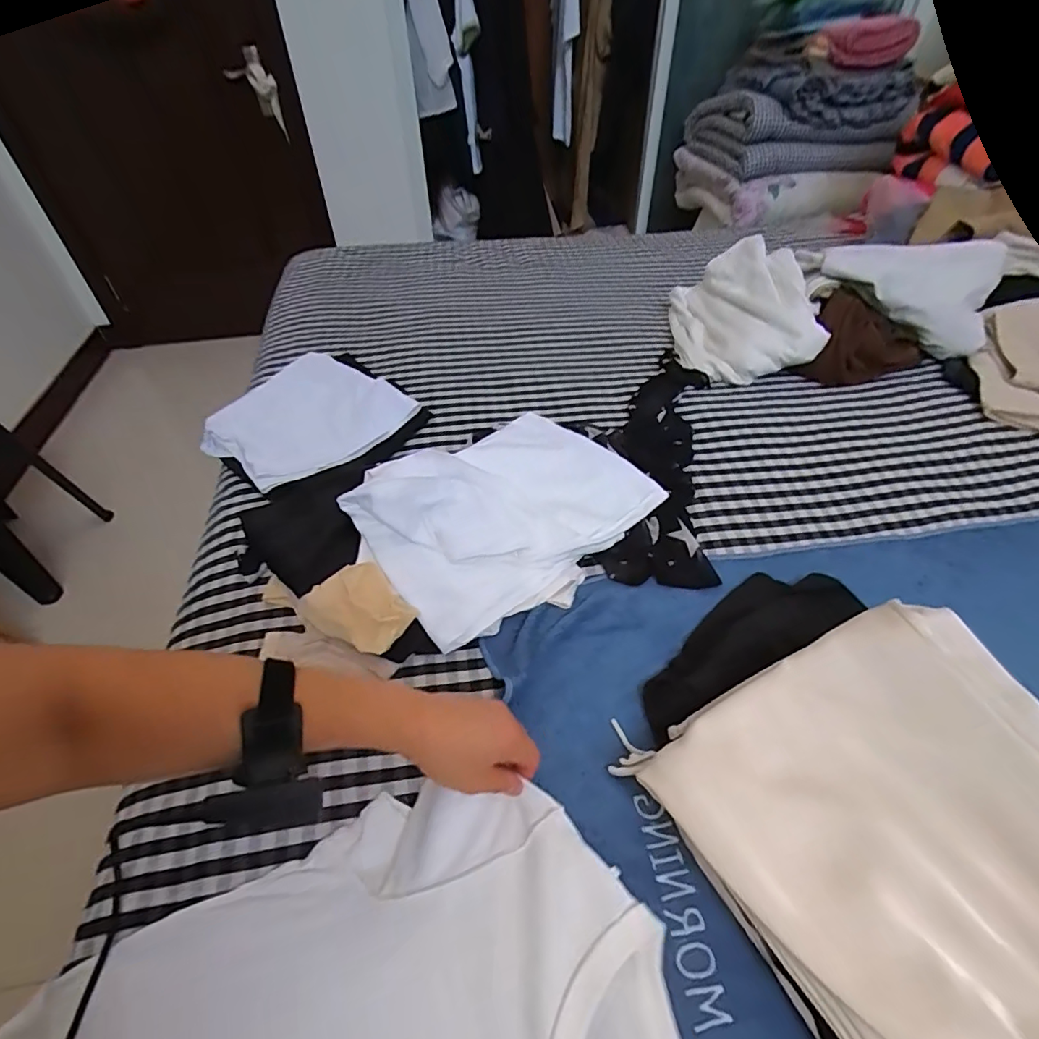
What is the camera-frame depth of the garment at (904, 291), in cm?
101.5
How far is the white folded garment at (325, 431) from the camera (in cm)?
82.9
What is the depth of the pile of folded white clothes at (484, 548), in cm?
66.4
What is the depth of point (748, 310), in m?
0.924
